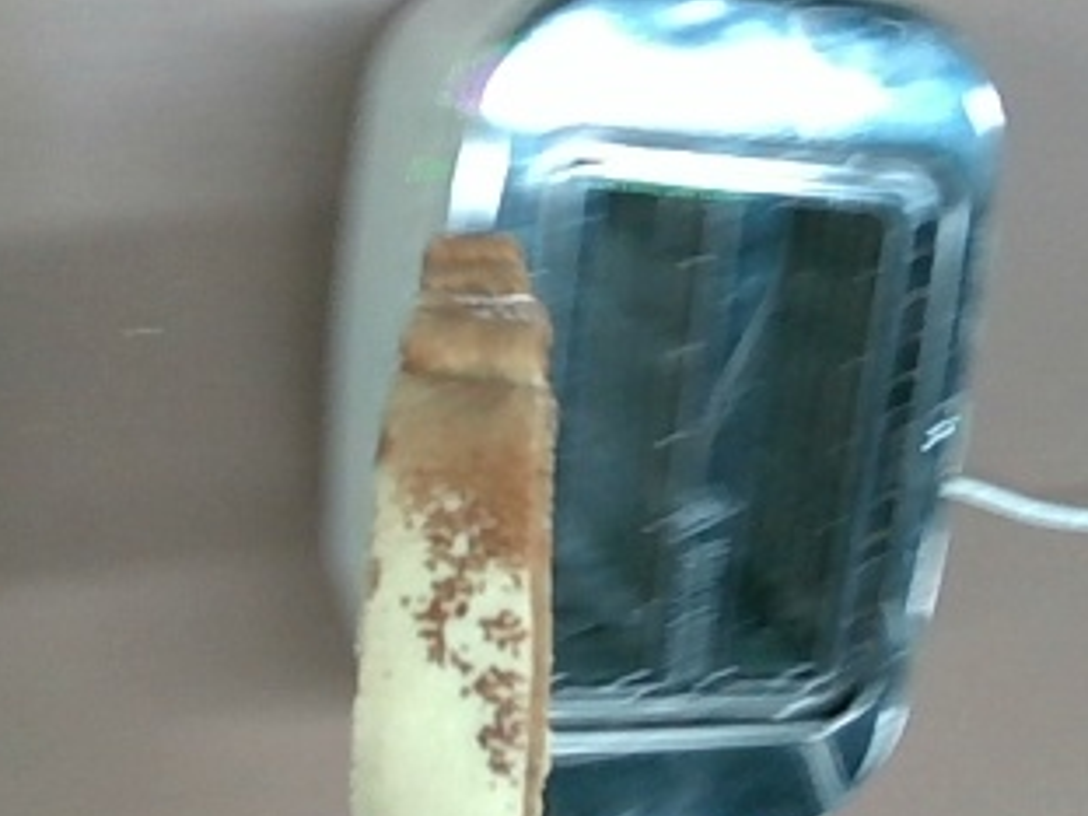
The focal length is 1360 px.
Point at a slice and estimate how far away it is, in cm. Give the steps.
Location: (453, 642)
Opposite edges: (374, 572), (549, 579)
Apparent span = sqrt((549 - 374)^2 + (579 - 572)^2) = 175 px
Physical span: about 1.6 cm
Distance from the camera = focal length * physical span / apparent span = 1360 * 1.6 / 175 = 12.4 cm
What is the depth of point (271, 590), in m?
0.52
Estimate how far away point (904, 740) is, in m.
0.62
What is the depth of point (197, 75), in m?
0.47
